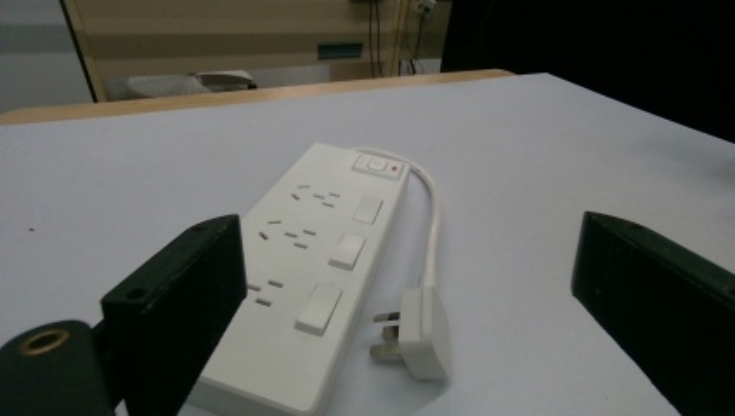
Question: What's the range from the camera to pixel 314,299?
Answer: It's 183 millimeters away.

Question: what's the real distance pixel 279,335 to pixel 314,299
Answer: I get 24 millimeters.

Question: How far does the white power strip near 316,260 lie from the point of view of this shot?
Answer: 208 millimeters or so.

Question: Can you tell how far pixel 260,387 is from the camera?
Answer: Roughly 147 millimeters.

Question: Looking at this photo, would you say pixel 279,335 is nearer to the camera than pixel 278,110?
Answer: Yep

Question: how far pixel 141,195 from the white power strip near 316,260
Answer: Somewhere around 161 millimeters.

